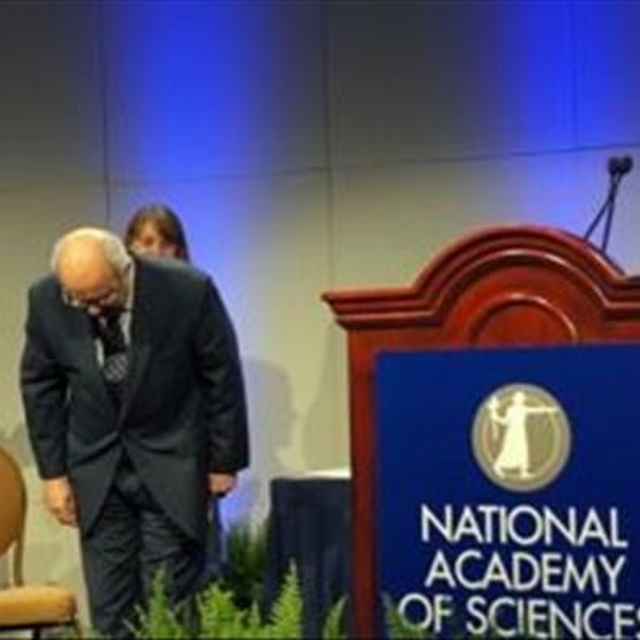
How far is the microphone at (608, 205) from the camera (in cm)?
437.1
